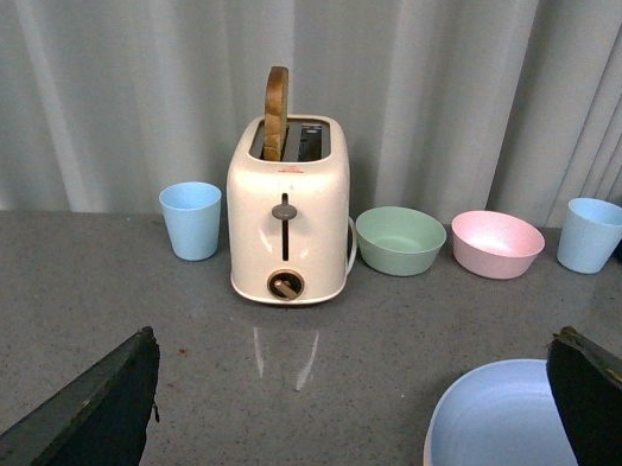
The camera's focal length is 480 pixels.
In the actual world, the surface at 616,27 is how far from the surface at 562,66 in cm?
6.8

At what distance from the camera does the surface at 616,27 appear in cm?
57.2

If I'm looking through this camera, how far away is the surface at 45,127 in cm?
67.4

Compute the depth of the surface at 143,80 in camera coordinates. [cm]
63.2

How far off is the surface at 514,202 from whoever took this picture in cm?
72.8

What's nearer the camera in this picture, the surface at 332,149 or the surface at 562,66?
surface at 332,149

